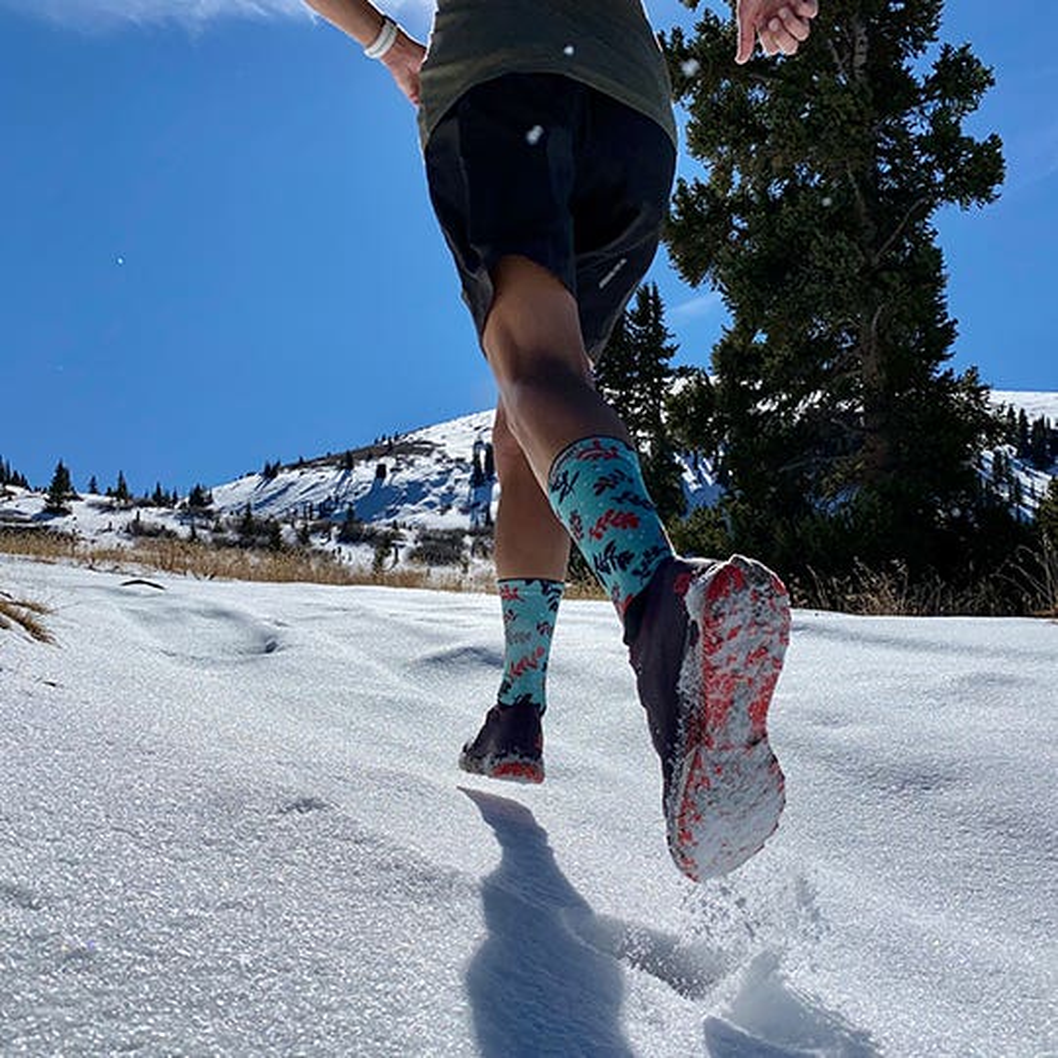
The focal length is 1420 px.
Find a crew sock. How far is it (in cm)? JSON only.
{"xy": [610, 518], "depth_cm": 142.2}
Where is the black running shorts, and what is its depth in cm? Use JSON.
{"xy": [551, 191], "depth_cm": 165.6}
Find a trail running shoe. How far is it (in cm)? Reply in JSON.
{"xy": [714, 704], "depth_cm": 130.8}
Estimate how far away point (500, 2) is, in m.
1.781
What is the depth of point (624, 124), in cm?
180.4
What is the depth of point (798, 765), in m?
1.910
